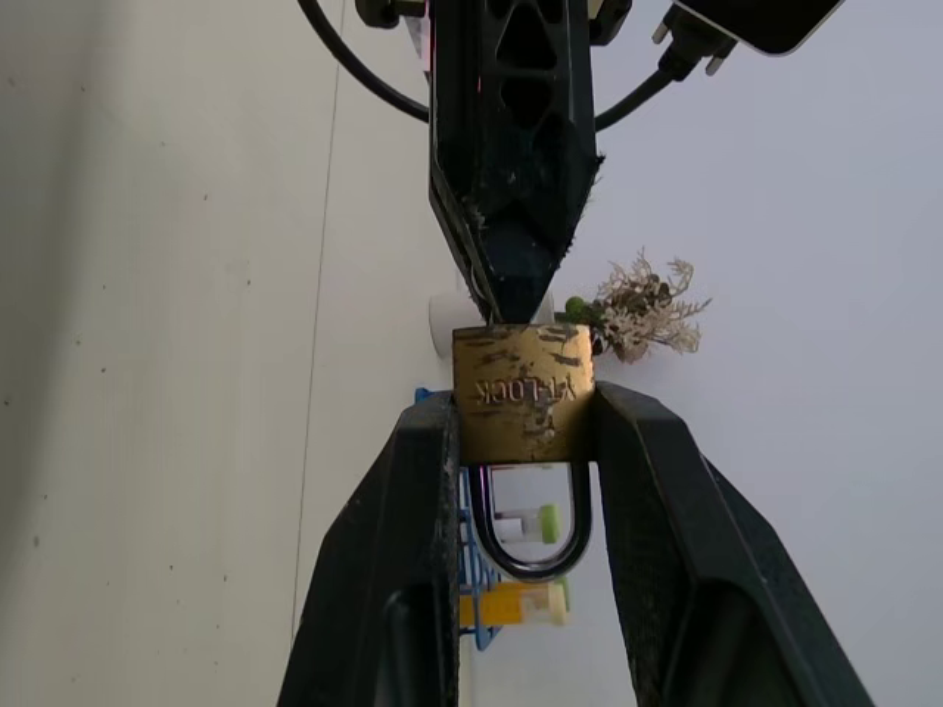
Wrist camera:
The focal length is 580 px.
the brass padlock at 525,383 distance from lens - 9.7 cm
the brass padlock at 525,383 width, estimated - 2.3 cm
